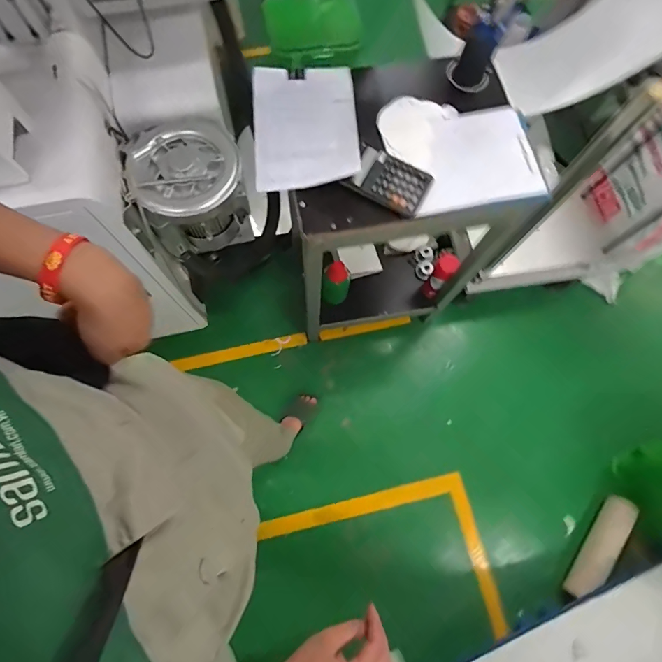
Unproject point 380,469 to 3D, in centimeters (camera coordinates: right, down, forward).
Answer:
(17.7, 49.1, 138.6)

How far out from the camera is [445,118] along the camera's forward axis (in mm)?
831

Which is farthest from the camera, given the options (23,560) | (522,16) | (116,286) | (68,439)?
(522,16)

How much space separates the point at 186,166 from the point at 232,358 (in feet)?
2.572

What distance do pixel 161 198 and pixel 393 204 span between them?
1.512 ft

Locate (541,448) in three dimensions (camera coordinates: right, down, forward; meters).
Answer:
(0.759, 0.423, 1.412)

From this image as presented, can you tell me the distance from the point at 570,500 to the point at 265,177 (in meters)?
1.423

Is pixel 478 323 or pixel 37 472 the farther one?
pixel 478 323

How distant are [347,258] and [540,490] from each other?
1051 mm

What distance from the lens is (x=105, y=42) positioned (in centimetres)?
79.4

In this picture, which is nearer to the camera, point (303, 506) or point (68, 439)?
point (68, 439)

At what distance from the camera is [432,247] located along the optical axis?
1374 mm

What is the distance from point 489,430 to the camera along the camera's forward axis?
4.714 ft

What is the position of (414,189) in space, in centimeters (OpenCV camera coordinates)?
(16.3, -27.6, 76.5)

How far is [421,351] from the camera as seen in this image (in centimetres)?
150.4

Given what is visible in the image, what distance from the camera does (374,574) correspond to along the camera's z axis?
1.278m

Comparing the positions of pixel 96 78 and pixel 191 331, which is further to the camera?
pixel 191 331

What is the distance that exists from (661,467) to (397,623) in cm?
99.3

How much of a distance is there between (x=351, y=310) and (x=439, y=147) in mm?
737

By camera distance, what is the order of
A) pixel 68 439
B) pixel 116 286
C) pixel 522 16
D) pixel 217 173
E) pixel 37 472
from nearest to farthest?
pixel 37 472 → pixel 68 439 → pixel 116 286 → pixel 217 173 → pixel 522 16

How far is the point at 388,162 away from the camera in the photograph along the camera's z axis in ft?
2.559

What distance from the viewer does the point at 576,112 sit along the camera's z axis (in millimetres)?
1511

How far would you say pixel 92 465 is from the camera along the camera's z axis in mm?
220
